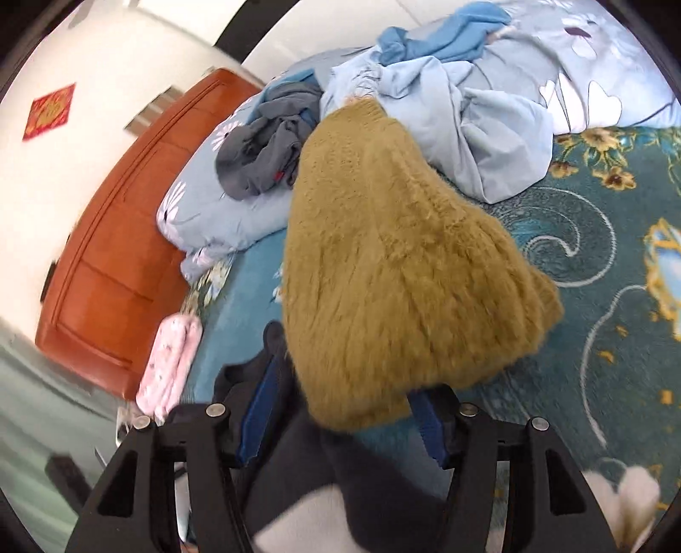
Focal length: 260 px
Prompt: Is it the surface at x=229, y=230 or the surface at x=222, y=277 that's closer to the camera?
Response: the surface at x=229, y=230

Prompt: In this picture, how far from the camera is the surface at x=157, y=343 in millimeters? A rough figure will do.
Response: 612 mm

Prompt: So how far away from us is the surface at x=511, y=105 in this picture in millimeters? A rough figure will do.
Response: 151 mm

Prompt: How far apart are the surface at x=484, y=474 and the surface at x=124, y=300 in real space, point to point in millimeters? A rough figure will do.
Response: 1118 mm

